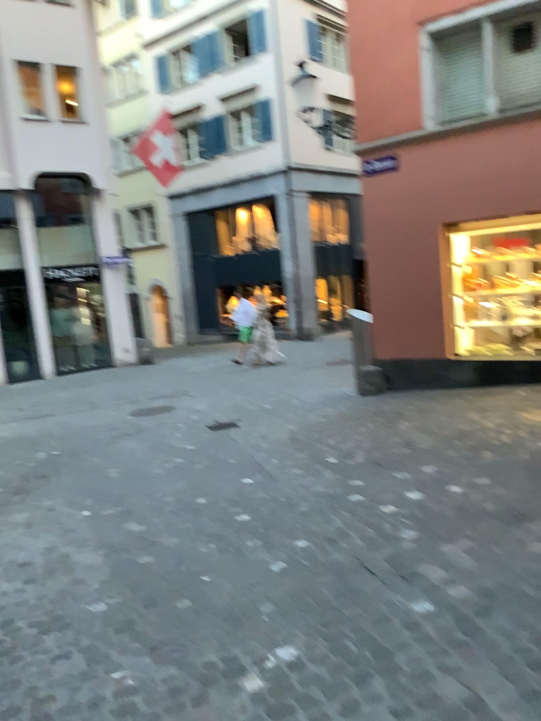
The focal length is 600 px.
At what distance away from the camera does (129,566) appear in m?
3.55

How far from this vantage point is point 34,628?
2.90 meters

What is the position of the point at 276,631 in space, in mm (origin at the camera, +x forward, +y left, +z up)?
(2670, -31, -1243)

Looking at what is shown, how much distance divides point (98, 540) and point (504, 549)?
255 centimetres

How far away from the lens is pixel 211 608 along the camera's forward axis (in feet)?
9.66

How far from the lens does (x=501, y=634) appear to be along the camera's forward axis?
8.07 ft

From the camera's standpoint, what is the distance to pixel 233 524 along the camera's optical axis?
13.5 ft

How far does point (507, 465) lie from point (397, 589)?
7.30 feet

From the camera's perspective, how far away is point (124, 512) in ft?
14.9

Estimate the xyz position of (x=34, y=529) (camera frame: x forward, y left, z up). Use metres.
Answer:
(4.36, 1.72, -1.29)

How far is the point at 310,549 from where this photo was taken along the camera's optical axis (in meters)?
3.58

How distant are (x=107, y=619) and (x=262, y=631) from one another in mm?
795

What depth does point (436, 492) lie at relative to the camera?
4.34 meters

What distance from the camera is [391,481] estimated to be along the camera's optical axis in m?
4.72

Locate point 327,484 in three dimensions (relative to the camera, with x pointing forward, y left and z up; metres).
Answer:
(4.81, -0.46, -1.06)
